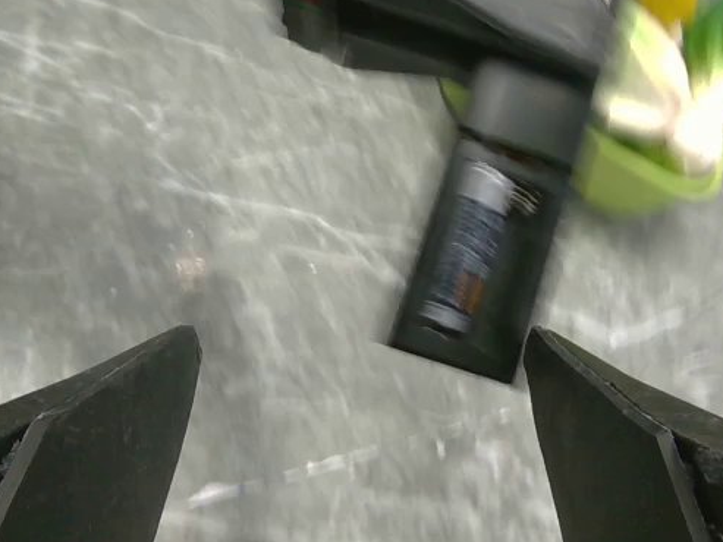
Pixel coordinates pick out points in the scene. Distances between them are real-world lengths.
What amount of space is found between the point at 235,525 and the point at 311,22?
24.9cm

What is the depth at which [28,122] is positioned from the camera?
366 mm

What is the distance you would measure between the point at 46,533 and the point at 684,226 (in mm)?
608

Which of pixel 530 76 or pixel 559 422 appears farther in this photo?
pixel 530 76

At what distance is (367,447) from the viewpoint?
346mm

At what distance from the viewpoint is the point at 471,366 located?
0.151 meters

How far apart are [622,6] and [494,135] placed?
0.055m

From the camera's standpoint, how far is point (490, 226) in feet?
0.499

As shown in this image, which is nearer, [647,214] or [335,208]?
[335,208]

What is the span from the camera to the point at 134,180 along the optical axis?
1.222 ft

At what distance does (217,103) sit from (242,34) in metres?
0.080

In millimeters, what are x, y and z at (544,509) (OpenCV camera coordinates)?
(119, 154, 368)

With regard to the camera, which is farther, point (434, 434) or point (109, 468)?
point (434, 434)

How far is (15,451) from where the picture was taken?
0.078m

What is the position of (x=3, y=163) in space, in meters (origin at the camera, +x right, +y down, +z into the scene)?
(-0.213, -0.064, 0.348)

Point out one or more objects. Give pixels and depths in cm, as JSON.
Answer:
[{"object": "dark battery", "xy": [465, 239], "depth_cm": 15.1}]

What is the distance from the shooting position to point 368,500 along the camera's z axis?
1.087ft

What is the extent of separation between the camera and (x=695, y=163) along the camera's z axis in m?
0.458
